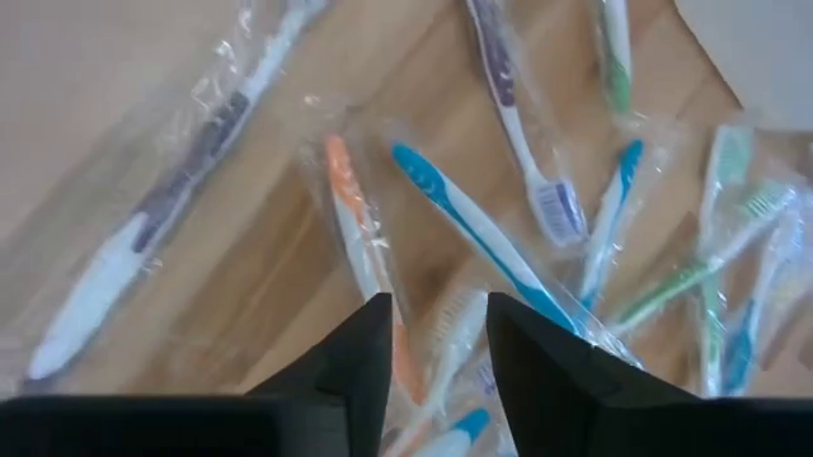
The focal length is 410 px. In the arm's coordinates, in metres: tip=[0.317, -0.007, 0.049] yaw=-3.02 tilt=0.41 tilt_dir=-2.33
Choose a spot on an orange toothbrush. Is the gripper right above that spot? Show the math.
Orange toothbrush: pixel (362, 235)
Spot straight below the gripper: (386, 267)
Error right in the image ≈ -0.010 m
Error up in the image ≈ 0.013 m
Image right, in the arm's axes = (cos(yaw), sin(yaw)) = (cos(-3.02), sin(-3.02)) = (-0.993, -0.121)
Image up, in the arm's axes = (-sin(yaw), cos(yaw)) = (0.121, -0.993)
Move = error right * image right + error up * image up = -0.010 * (-0.993, -0.121) + 0.013 * (0.121, -0.993) = (0.012, -0.012) m
New position = tip + move = (0.317, -0.007) + (0.012, -0.012) = (0.329, -0.019) m
Distance to move = sqrt(0.012^2 + (-0.012)^2) = 0.017 m
Lined up (within 0.02 m)? 0.017 < 0.02, so yes
